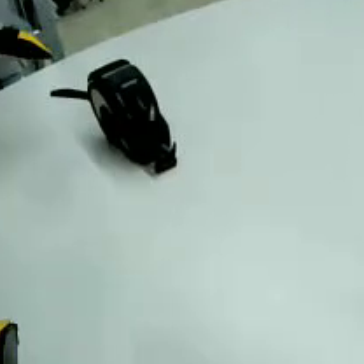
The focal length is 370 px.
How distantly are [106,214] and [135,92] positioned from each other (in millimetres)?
112

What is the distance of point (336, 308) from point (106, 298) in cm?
15.1

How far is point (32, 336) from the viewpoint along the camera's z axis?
0.228 meters

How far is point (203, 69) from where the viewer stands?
46.3cm

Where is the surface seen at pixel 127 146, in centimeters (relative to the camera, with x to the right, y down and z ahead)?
(-5.3, -3.4, 35.1)

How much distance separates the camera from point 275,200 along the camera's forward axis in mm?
281

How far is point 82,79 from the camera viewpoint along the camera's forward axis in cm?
54.0

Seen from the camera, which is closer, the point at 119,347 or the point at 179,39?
the point at 119,347

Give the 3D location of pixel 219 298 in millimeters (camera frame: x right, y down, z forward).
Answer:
(23, 75, 229)

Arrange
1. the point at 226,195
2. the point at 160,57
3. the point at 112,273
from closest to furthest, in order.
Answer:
the point at 112,273
the point at 226,195
the point at 160,57

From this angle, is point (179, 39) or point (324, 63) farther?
point (179, 39)

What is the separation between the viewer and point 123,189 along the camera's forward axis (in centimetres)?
32.2

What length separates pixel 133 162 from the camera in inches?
13.66

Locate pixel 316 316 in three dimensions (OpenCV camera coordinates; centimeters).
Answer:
(7.9, 8.3, 20.5)

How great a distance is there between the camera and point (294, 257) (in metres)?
0.239

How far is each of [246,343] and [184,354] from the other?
3.7cm

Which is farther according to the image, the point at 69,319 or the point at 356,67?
the point at 356,67

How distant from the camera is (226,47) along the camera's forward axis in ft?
1.647

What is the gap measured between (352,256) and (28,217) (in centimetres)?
27.0

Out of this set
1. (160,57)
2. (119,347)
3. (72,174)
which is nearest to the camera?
(119,347)

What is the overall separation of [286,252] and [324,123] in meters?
0.156

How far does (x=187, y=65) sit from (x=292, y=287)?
0.344m

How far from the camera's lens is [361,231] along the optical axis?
0.791 feet
